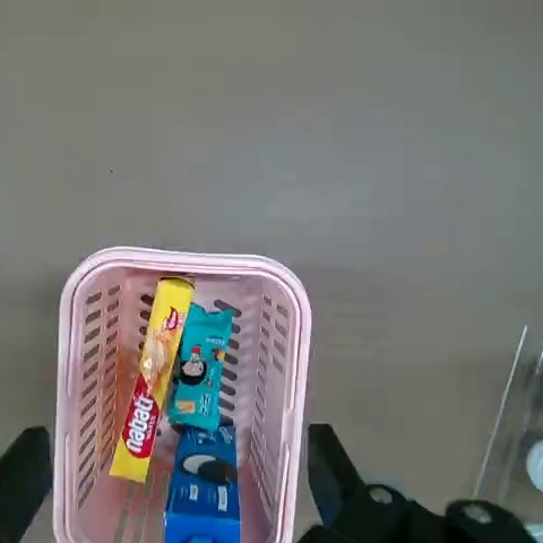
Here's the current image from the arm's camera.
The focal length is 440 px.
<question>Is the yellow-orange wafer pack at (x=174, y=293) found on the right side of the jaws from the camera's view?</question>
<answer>nope</answer>
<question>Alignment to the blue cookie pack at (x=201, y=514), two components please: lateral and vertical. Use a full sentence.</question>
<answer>Pointing the fingers straight at the blue cookie pack at (x=201, y=514) calls for a shift of 0.004 m right and 0.152 m down.</answer>
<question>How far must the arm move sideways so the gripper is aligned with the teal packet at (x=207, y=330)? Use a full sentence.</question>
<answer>In the left-right direction, the teal packet is displaced from the claw by 0.007 m right.</answer>
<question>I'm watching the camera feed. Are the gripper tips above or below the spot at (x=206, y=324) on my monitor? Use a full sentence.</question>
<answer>The gripper tips appear below the spot at (x=206, y=324) in the frame.</answer>
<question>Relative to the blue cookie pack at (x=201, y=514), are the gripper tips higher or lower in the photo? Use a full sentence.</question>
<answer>The gripper tips are higher in the photo.</answer>
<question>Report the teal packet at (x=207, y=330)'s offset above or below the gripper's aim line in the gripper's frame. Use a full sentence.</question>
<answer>For the arm to point straight at the teal packet at (x=207, y=330), its up/down shift in the gripper's own frame is 0.043 m down.</answer>
